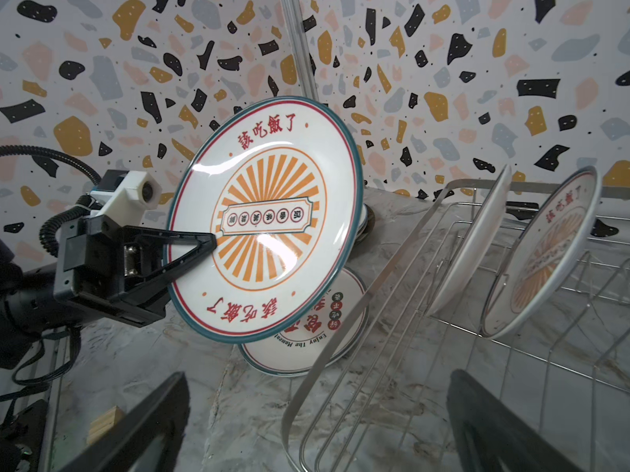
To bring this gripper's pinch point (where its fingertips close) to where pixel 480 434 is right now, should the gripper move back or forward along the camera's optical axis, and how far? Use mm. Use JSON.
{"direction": "back", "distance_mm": 19}

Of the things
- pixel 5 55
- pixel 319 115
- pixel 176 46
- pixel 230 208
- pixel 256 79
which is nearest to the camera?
pixel 319 115

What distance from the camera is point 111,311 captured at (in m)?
0.224

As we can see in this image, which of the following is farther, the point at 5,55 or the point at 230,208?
the point at 5,55

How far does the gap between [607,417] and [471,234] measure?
7.62 inches

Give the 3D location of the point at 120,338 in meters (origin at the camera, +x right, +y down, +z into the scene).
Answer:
(-0.346, 0.170, 0.478)

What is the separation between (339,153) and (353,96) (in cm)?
53.5

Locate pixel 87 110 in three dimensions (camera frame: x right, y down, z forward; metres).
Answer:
(-0.435, -0.225, 0.512)

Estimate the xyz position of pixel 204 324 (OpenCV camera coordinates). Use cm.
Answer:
(-8.8, 6.6, 21.2)

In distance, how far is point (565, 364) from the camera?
0.882ft

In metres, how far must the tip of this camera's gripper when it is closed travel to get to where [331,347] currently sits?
0.141

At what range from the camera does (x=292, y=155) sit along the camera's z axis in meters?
0.239

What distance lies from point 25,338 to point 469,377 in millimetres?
318

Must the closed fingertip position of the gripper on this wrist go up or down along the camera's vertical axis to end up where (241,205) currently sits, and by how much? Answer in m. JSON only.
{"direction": "up", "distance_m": 0.078}

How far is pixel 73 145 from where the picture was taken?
0.511 meters

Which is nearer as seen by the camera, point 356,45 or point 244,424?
point 244,424

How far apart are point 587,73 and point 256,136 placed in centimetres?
44.9

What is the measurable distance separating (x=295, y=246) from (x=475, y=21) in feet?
1.541

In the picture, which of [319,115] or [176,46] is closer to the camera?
[319,115]

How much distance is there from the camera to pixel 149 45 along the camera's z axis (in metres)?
0.541

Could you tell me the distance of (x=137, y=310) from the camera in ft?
0.765

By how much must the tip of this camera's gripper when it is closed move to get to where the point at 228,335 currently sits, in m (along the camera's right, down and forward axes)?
(-0.065, 0.020, 0.103)

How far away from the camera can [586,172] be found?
0.763 ft

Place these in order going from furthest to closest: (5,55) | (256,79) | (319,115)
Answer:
(256,79) → (5,55) → (319,115)

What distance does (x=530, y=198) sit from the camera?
1.528ft

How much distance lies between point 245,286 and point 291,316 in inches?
2.42

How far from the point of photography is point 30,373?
1.497ft
